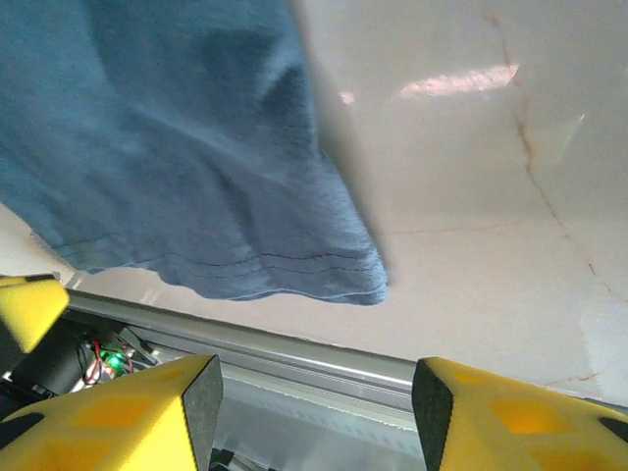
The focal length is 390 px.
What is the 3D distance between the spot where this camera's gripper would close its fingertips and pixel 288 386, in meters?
0.21

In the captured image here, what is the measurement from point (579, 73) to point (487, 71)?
0.052 feet

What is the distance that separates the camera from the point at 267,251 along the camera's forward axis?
14.5cm

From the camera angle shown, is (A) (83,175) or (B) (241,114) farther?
(A) (83,175)

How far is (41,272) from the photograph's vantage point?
32.0 cm

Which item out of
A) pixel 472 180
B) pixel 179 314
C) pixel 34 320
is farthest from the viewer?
pixel 179 314

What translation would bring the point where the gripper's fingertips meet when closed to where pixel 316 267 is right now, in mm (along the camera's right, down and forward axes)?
(0, -22, 44)

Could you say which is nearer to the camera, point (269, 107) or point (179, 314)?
point (269, 107)

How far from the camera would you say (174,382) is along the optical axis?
75 mm

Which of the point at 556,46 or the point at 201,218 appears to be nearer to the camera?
the point at 556,46

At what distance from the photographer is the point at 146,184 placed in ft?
0.48

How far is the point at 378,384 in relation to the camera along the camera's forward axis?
0.22 m

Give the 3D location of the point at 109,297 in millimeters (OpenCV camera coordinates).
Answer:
(-162, 50, 307)

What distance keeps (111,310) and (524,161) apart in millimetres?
334

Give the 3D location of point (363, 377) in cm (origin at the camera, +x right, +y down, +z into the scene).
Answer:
(3.0, 8.1, 22.1)

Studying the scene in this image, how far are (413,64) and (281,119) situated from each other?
3.5 cm

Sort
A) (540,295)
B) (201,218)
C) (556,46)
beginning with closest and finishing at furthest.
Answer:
(556,46), (540,295), (201,218)

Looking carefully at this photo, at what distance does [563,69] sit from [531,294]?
7.2 cm

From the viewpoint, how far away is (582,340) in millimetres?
126

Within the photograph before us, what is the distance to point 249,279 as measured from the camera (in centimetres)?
15.9

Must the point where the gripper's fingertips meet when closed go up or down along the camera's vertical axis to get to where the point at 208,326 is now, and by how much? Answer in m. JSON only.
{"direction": "down", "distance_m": 0.030}

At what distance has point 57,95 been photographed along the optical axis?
0.12 meters

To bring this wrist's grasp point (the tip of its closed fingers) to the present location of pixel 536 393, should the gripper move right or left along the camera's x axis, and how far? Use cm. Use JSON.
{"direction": "right", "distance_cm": 4.0}

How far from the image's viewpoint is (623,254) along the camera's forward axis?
9.6cm

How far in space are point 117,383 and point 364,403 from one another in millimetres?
213

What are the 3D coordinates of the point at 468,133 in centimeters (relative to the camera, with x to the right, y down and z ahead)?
(3.6, -2.3, 8.7)

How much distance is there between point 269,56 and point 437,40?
3.6 centimetres
